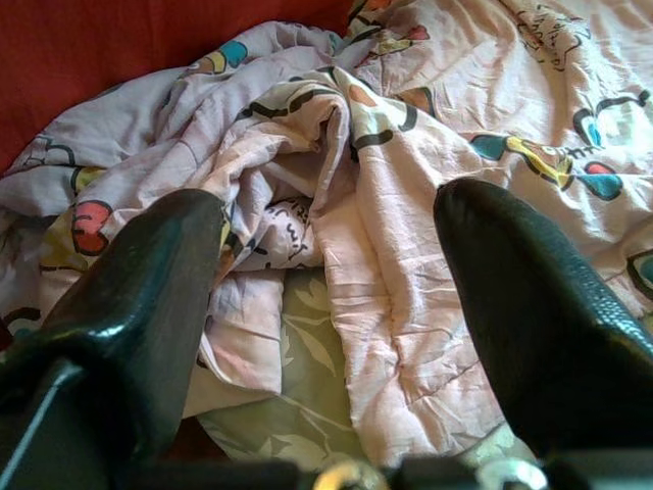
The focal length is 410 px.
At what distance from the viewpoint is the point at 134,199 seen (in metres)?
0.307

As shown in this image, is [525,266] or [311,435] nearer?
[525,266]

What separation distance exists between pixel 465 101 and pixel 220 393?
16.19 inches

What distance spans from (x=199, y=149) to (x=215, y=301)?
0.128 meters

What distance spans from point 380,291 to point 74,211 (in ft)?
0.807

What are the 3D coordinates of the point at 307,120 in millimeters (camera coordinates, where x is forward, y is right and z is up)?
(340, -13, 103)

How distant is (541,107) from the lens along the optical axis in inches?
18.71

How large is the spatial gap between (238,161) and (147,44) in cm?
20.9

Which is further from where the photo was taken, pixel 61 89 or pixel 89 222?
pixel 61 89

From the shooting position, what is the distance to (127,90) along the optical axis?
0.404m

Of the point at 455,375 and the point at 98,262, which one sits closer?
the point at 98,262

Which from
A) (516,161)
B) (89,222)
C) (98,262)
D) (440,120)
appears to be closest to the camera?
(98,262)

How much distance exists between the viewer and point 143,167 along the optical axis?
341 millimetres

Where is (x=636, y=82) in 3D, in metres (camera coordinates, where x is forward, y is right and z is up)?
(0.505, 0.394, 0.203)

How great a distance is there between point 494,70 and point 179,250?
0.552 metres

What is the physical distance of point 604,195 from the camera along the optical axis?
1.120 feet

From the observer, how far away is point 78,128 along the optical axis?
366 mm

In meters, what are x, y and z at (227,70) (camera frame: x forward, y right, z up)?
(0.445, -0.106, 0.190)

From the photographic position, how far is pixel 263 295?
338mm

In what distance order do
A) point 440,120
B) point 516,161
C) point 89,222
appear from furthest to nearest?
point 440,120 → point 516,161 → point 89,222

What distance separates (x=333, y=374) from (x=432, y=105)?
12.56 inches

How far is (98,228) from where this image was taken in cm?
29.6

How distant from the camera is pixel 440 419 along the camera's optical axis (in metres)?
0.290
